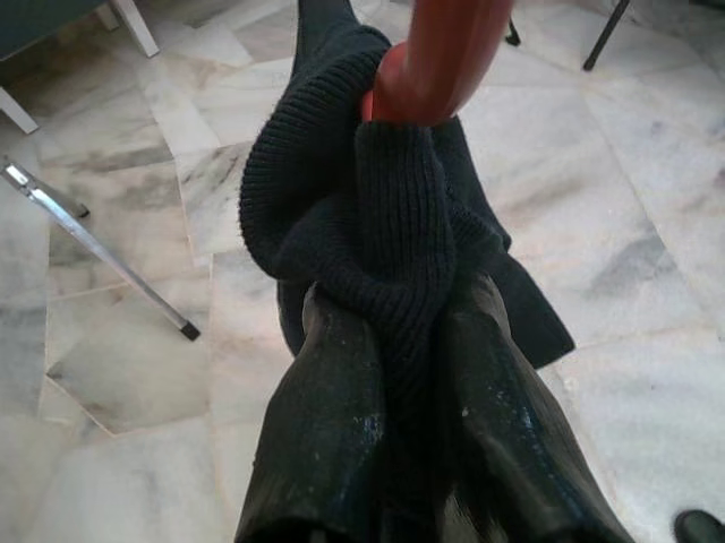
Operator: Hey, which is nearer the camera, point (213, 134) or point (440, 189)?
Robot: Point (440, 189).
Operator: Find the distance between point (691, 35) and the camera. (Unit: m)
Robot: 1.075 m.
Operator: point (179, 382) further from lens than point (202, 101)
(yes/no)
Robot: No.
